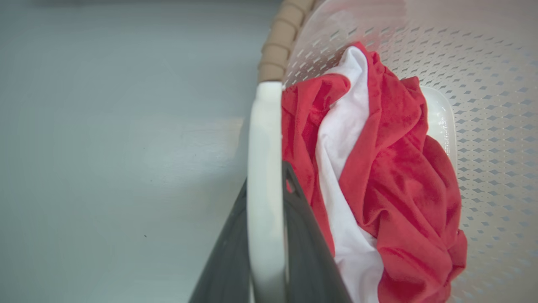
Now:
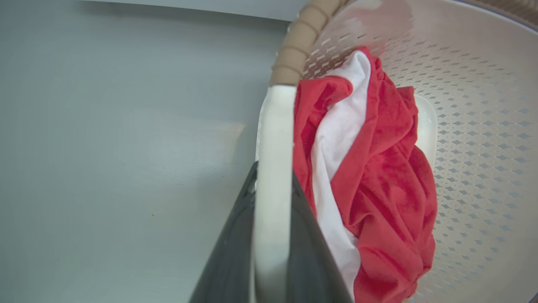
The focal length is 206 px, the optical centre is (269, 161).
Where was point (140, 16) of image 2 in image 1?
out of view
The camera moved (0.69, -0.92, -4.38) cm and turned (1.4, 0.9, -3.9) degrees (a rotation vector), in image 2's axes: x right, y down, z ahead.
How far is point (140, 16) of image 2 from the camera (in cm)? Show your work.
In image 1: out of view, so can't triangulate
Depth by eye ≈ 22.6 cm
